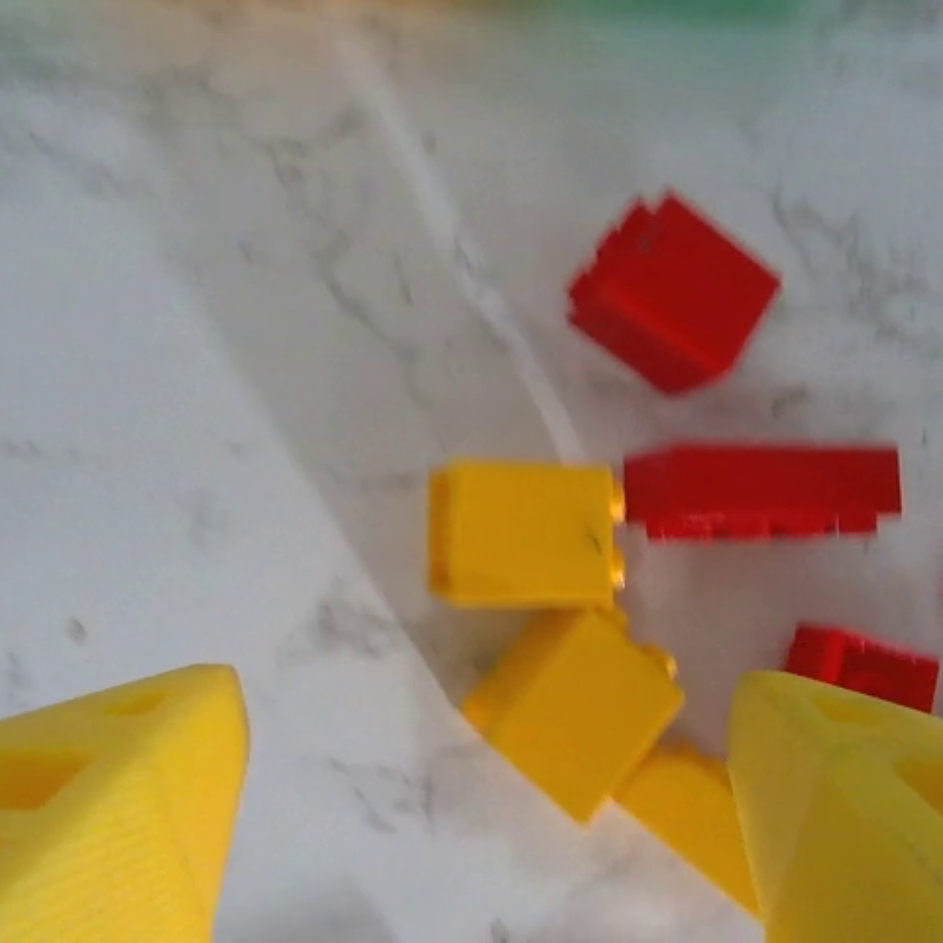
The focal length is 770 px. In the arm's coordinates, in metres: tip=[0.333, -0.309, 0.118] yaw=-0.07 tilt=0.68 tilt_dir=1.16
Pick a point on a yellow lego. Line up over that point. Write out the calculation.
Yellow lego: pixel (519, 535)
Spot straight below the gripper: (383, 632)
Gap right in the image ~ 0.025 m
Gap up in the image ~ 0.024 m
Image right, in the arm's axes = (cos(yaw), sin(yaw)) = (cos(-0.07), sin(-0.07)) = (0.998, -0.070)
Image up, in the arm's axes = (-sin(yaw), cos(yaw)) = (0.070, 0.998)
Move = gap right * image right + gap up * image up = 0.025 * (0.998, -0.070) + 0.024 * (0.070, 0.998) = (0.027, 0.022) m
New position = tip + move = (0.333, -0.309) + (0.027, 0.022) = (0.360, -0.287) m
Distance to move = sqrt(0.027**2 + 0.022**2) = 0.035 m
Lined up before moving (within 0.02 m)? 0.035 >= 0.02, so no
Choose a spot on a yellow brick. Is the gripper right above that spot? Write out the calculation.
Yellow brick: pixel (676, 790)
Spot straight below the gripper: (383, 632)
Gap right in the image ~ 0.064 m
Gap up in the image ~ -0.034 m
Image right, in the arm's axes = (cos(yaw), sin(yaw)) = (cos(-0.07), sin(-0.07)) = (0.998, -0.070)
Image up, in the arm's axes = (-sin(yaw), cos(yaw)) = (0.070, 0.998)
Move = gap right * image right + gap up * image up = 0.064 * (0.998, -0.070) + (-0.034) * (0.070, 0.998) = (0.061, -0.038) m
New position = tip + move = (0.333, -0.309) + (0.061, -0.038) = (0.394, -0.347) m
Distance to move = sqrt(0.061**2 + (-0.038)**2) = 0.072 m
Lined up (within 0.02 m)? 0.072 >= 0.02, so no
